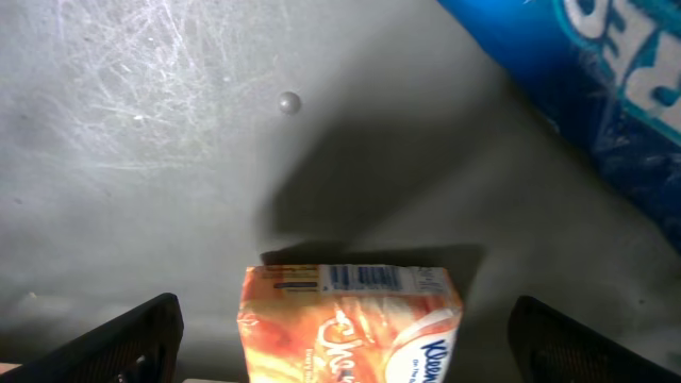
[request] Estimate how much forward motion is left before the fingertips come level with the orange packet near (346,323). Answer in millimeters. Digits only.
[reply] 10
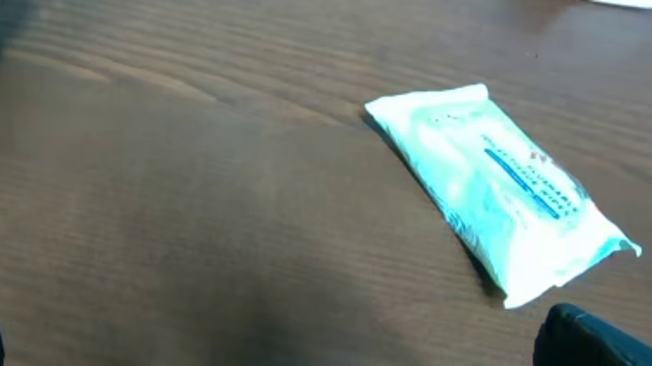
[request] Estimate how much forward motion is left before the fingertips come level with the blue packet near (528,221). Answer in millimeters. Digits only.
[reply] 135
